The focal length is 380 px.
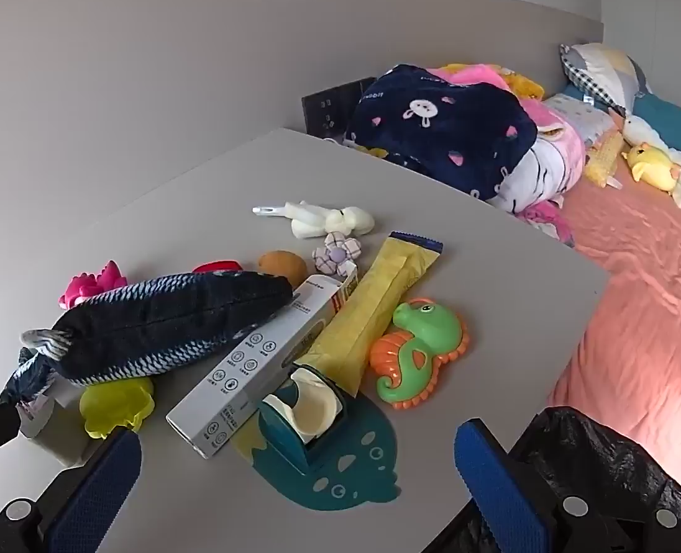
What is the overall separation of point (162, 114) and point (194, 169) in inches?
3.72

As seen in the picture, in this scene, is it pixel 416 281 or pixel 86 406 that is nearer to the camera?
pixel 86 406

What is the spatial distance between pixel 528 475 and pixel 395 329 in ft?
0.57

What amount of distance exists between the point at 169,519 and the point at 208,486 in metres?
0.03

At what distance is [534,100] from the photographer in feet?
2.32

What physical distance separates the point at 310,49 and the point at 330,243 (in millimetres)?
392

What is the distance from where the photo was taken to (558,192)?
2.433ft

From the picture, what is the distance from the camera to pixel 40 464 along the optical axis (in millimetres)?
186

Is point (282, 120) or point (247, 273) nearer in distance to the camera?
point (247, 273)

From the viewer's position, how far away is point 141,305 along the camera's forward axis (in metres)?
0.20

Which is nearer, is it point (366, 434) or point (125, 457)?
point (125, 457)

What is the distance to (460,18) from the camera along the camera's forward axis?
28.29 inches

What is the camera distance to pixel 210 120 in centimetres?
47.4

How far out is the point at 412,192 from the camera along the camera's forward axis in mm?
391

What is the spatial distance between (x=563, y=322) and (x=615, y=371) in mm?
515

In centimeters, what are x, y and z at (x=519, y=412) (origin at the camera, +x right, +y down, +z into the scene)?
(11.5, 8.1, 21.0)

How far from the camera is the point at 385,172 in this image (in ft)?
1.40

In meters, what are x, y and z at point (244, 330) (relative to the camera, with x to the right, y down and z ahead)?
(-0.058, 0.032, 0.225)

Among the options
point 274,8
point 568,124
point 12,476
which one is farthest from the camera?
point 568,124

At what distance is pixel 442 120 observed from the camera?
1.639 feet

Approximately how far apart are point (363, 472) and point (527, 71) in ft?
4.47

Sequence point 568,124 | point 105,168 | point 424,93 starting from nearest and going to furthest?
point 105,168 < point 424,93 < point 568,124

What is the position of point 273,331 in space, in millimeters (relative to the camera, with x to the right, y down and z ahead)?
(-42, 35, 235)
